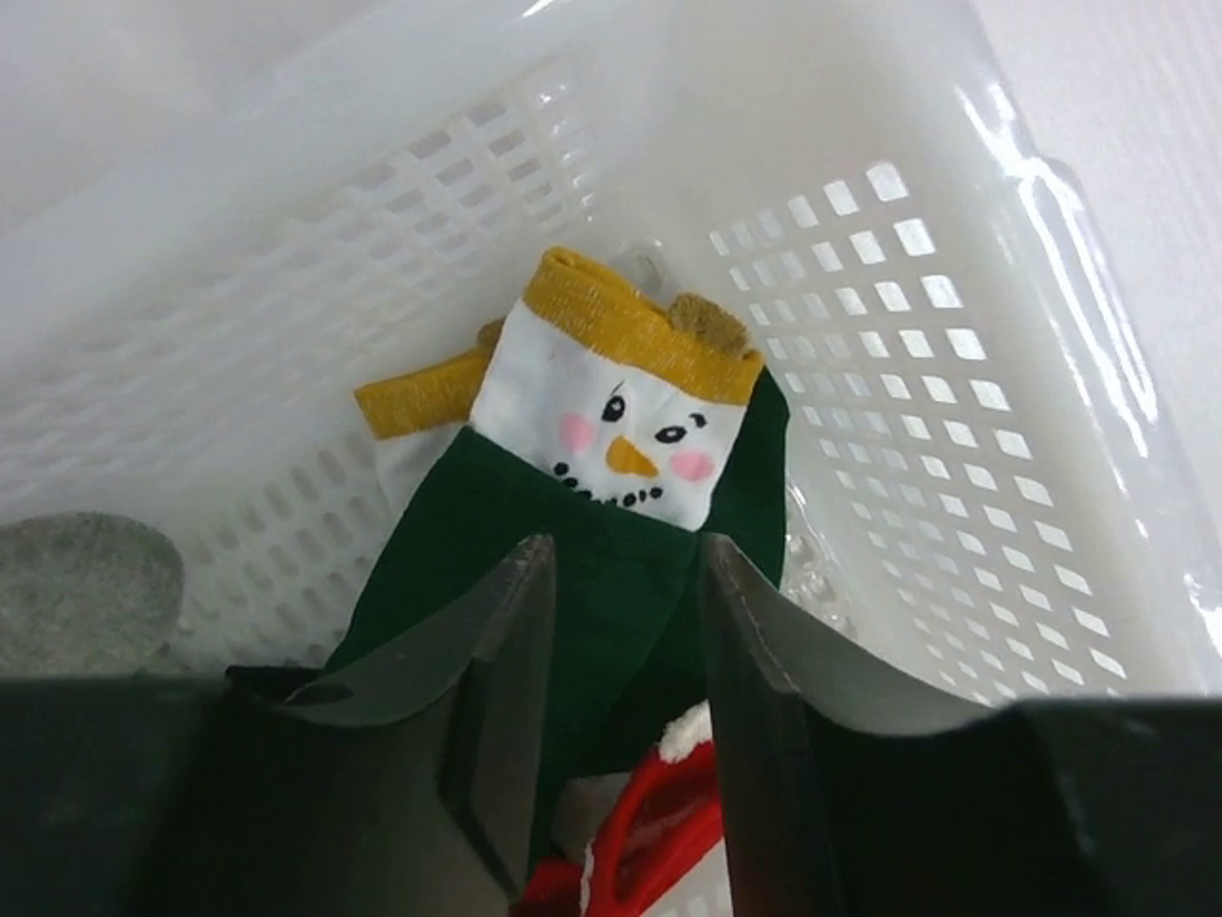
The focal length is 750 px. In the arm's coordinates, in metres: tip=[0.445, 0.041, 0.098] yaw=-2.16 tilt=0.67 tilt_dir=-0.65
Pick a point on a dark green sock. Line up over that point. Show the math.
Dark green sock: pixel (621, 640)
Spot straight below the gripper: (620, 504)
Error right in the image ≈ 0.000 m
Error up in the image ≈ -0.037 m
Image right, in the arm's axes = (cos(yaw), sin(yaw)) = (cos(-2.16), sin(-2.16)) = (-0.556, -0.831)
Image up, in the arm's axes = (-sin(yaw), cos(yaw)) = (0.831, -0.556)
Move = error right × image right + error up × image up = 0.000 × (-0.556, -0.831) + (-0.037) × (0.831, -0.556) = (-0.031, 0.021) m
Target = tip + move = (0.445, 0.041) + (-0.031, 0.021) = (0.414, 0.062) m
Length of the move = √((-0.031)² + 0.021²) = 0.037 m
Lined up before the move (within 0.02 m)? 0.037 ≥ 0.02, so no
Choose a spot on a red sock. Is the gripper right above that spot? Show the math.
Red sock: pixel (640, 843)
Spot straight below the gripper: (620, 504)
Error right in the image ≈ 0.004 m
Error up in the image ≈ -0.091 m
Image right, in the arm's axes = (cos(yaw), sin(yaw)) = (cos(-2.16), sin(-2.16)) = (-0.556, -0.831)
Image up, in the arm's axes = (-sin(yaw), cos(yaw)) = (0.831, -0.556)
Move = error right × image right + error up × image up = 0.004 × (-0.556, -0.831) + (-0.091) × (0.831, -0.556) = (-0.078, 0.047) m
Target = tip + move = (0.445, 0.041) + (-0.078, 0.047) = (0.367, 0.088) m
Length of the move = √((-0.078)² + 0.047²) = 0.091 m
Lined up (within 0.02 m)? 0.091 ≥ 0.02, so no
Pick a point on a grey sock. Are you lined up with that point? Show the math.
Grey sock: pixel (77, 583)
Spot straight below the gripper: (620, 504)
Error right in the image ≈ -0.129 m
Error up in the image ≈ -0.014 m
Image right, in the arm's axes = (cos(yaw), sin(yaw)) = (cos(-2.16), sin(-2.16)) = (-0.556, -0.831)
Image up, in the arm's axes = (-sin(yaw), cos(yaw)) = (0.831, -0.556)
Move = error right × image right + error up × image up = -0.129 × (-0.556, -0.831) + (-0.014) × (0.831, -0.556) = (0.060, 0.115) m
Target = tip + move = (0.445, 0.041) + (0.060, 0.115) = (0.505, 0.156) m
Length of the move = √(0.060² + 0.115²) = 0.130 m
Lined up (within 0.02 m)? 0.130 ≥ 0.02, so no
